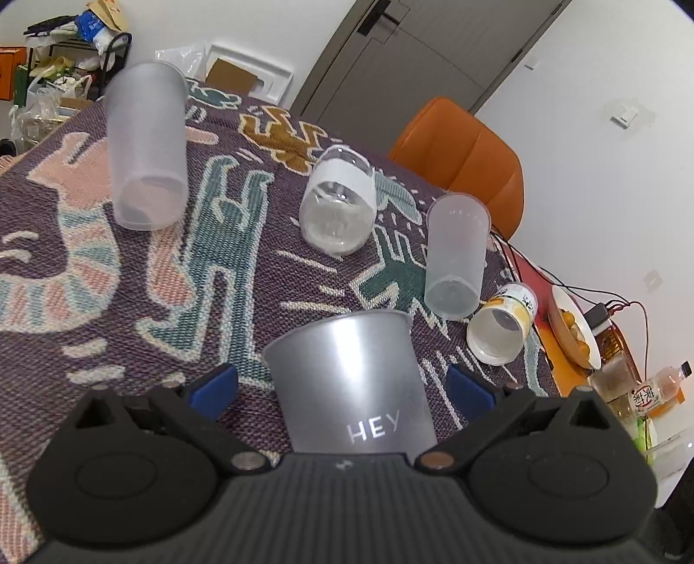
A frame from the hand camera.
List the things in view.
Cups, clear container, patterned cloth, chair, door, bowl, bottle, wires, gripper

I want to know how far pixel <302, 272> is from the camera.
25.6 centimetres

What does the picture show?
A robot gripper is at a silver-grey cup on a table with a patterned cloth, with several other cups and containers standing behind it.

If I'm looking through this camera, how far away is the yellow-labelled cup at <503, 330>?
28.7 centimetres

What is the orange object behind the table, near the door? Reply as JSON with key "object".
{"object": "chair"}

